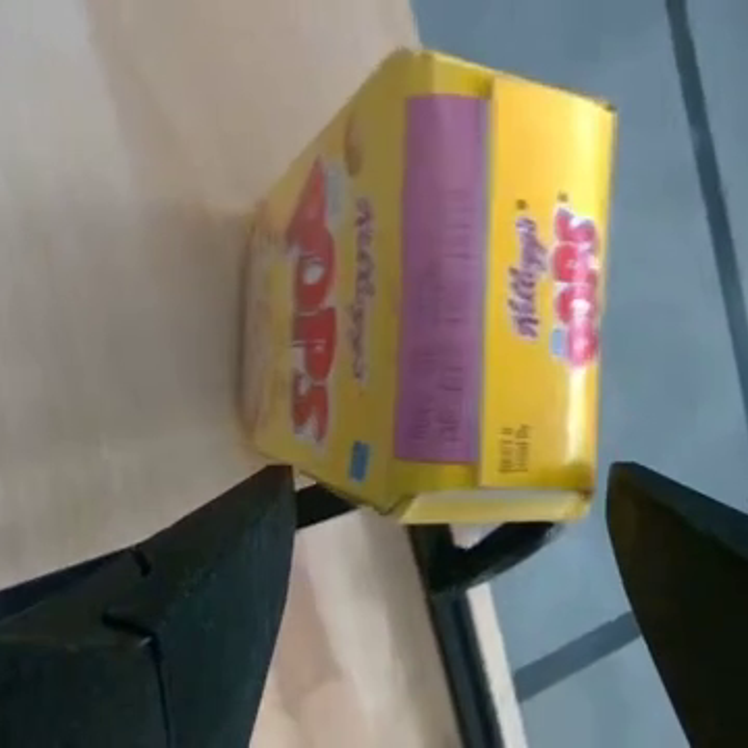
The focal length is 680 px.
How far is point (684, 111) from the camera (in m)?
1.641
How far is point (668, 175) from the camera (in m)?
1.617
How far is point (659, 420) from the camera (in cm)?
159.4
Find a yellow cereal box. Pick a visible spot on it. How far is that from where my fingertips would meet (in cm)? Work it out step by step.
Where the fingertips would meet: pixel (461, 489), depth ≈ 10.9 cm
Yellow cereal box: pixel (426, 279), depth ≈ 10.2 cm
Forward = object depth - fingertip depth = 10.2 - 10.9 = -0.7 cm
Right of the fingertips ≈ -0.6 cm
Down from the fingertips ≈ -3.3 cm
Straight-line distance = √(forward² + right² + down²) = √((-0.7)² + (-0.6)² + (-3.3)²) = 3.4 cm
